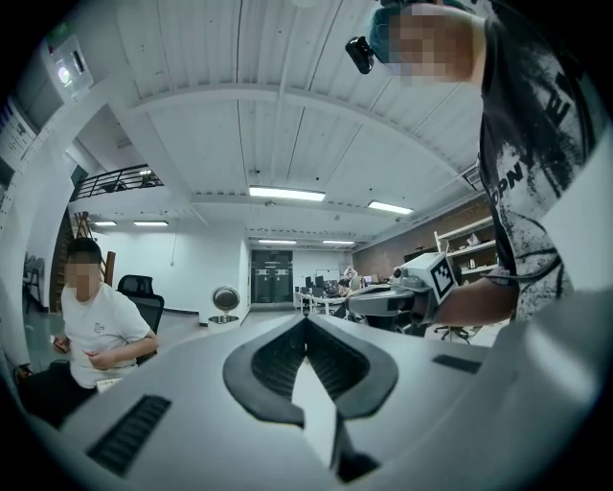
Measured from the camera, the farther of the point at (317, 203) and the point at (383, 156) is the point at (317, 203).
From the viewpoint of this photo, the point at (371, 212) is 3.5 m away.
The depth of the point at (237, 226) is 3.8 m.
